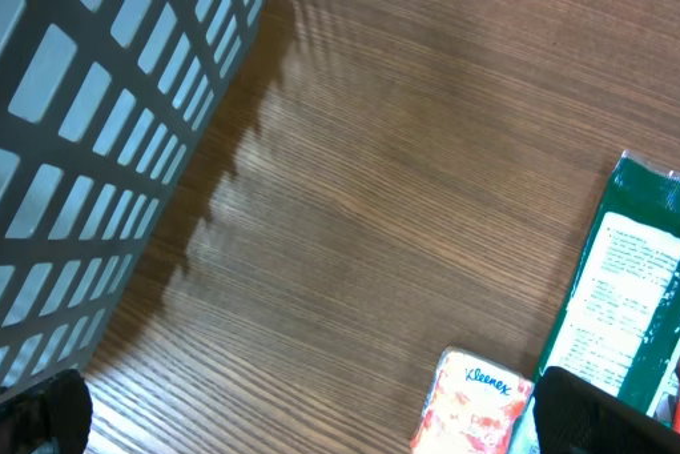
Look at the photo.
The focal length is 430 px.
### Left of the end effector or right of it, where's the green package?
Right.

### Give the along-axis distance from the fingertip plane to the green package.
About 162 mm.

